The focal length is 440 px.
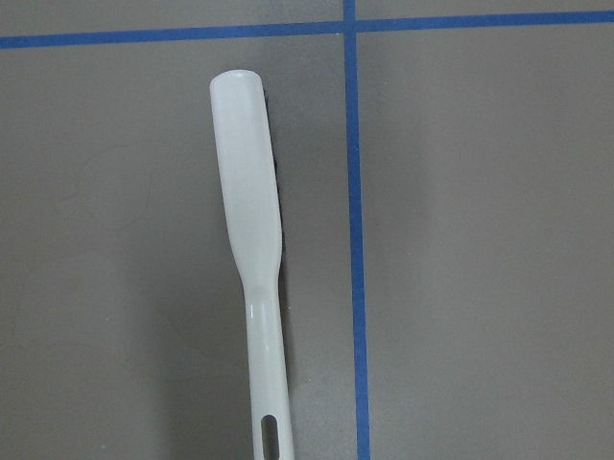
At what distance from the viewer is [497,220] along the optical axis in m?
0.36

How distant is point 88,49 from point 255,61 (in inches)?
5.59

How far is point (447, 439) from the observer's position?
353 mm

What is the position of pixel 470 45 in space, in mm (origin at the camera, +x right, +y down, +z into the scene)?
(134, -151, 366)

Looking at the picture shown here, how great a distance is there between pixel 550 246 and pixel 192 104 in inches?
12.39

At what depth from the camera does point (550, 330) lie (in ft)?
1.16

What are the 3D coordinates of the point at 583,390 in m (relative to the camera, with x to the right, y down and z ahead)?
(0.220, 0.129, 0.352)

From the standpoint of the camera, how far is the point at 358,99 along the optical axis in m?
0.37

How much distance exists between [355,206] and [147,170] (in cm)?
17.5

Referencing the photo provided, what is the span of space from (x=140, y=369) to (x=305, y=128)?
0.24m

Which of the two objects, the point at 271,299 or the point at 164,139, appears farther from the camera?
the point at 164,139

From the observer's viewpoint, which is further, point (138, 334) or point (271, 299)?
point (138, 334)

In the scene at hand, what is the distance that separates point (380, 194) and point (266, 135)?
0.354 feet

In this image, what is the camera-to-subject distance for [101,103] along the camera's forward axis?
0.37m

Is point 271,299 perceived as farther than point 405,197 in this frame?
No

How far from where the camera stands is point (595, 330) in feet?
1.16

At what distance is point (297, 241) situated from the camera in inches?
14.26

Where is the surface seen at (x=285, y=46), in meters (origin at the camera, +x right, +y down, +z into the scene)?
(-0.019, -0.152, 0.370)

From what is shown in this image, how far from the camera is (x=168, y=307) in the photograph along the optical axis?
14.28 inches

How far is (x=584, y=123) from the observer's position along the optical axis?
0.36 meters

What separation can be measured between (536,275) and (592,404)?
0.365 feet
